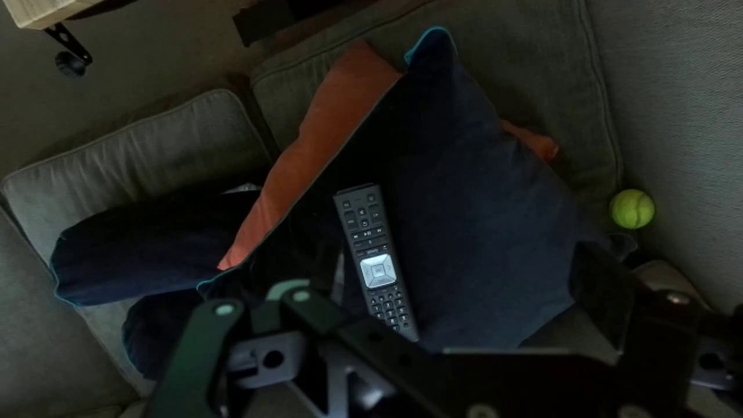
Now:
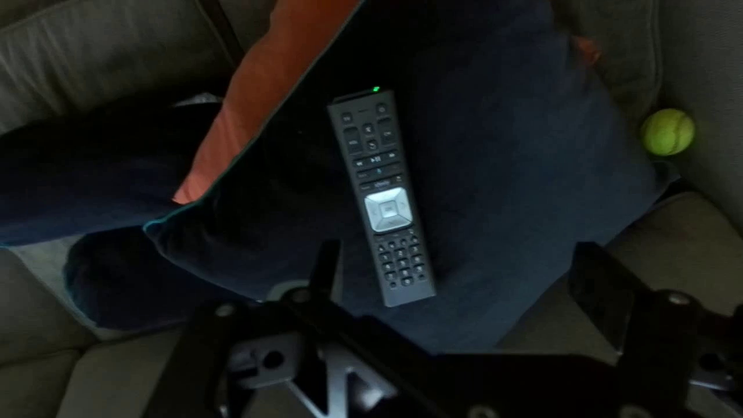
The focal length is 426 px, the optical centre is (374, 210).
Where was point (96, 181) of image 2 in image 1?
[159, 252]
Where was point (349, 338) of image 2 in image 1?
on the gripper
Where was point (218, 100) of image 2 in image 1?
[258, 188]
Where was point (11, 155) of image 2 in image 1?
[97, 232]
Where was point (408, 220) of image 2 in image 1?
[393, 279]
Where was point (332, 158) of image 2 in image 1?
[338, 232]
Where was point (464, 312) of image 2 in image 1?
hidden
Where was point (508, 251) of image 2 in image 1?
[480, 307]
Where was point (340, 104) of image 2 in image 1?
[341, 195]
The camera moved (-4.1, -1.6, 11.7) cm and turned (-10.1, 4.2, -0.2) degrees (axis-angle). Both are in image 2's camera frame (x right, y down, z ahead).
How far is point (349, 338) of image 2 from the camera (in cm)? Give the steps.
In image 1: it moves with the camera, so can't triangulate
Estimated depth ≈ 9.1 cm
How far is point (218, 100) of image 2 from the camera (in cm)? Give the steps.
In image 1: (258, 188)
Lens distortion: small
With the camera's turn undone = (258, 188) rotated by (10.1, -4.2, 0.2) degrees = (220, 109)
Shift in y = 109 - 100 = 9 px, too small to triangulate
Estimated depth ≈ 55.9 cm
